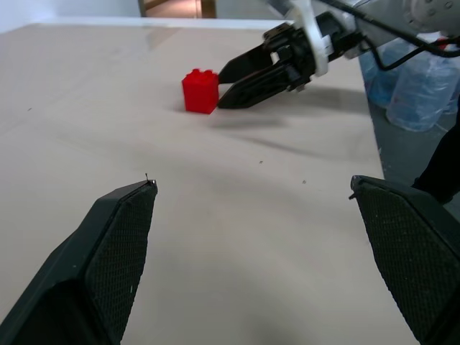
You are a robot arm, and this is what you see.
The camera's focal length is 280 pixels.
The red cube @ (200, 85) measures 38 mm across.
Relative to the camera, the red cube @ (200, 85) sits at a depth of 295 mm.
